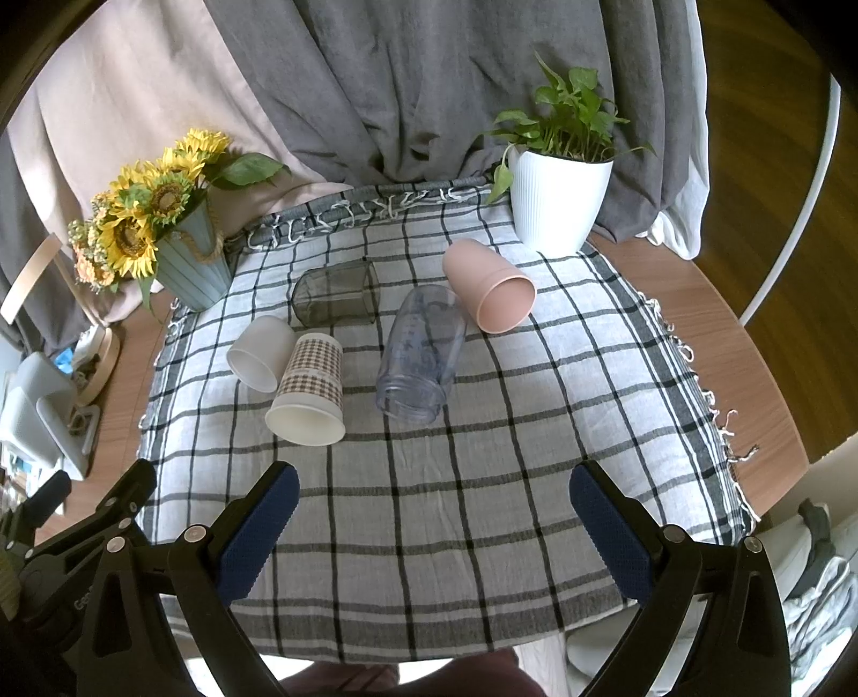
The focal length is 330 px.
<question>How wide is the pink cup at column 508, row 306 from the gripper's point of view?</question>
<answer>It's about 6.4 cm across.</answer>
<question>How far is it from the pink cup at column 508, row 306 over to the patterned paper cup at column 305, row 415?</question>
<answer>I get 24.3 cm.</answer>
